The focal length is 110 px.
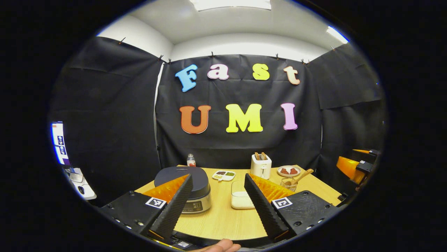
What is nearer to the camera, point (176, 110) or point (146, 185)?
point (146, 185)

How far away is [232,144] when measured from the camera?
3.310 ft

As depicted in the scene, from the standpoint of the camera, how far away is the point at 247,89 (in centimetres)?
101.3

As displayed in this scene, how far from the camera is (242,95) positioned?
102.1 centimetres

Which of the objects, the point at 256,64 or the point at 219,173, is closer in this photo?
the point at 219,173

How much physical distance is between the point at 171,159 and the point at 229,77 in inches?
44.26

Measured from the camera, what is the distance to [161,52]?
39.75 inches

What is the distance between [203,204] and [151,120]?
1051mm

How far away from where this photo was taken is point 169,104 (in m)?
1.050

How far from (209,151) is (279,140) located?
663mm

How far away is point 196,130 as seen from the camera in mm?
1028

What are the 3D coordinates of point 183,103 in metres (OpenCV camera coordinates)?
(-0.405, -0.278, 1.059)

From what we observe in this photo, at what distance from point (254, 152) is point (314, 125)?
675 millimetres

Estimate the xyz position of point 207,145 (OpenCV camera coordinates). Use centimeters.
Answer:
(-14.1, 19.1, 101.7)

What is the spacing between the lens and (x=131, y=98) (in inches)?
30.06

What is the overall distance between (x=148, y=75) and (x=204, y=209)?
1.375 m

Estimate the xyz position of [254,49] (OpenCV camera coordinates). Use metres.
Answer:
(0.377, -1.064, 1.013)

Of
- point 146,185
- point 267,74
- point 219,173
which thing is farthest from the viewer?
point 267,74

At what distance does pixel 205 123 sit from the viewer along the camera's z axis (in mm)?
1029

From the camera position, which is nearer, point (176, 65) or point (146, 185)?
point (146, 185)

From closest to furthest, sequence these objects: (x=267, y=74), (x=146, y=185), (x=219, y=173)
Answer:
1. (x=146, y=185)
2. (x=219, y=173)
3. (x=267, y=74)

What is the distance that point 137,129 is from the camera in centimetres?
85.3

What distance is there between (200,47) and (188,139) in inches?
53.33
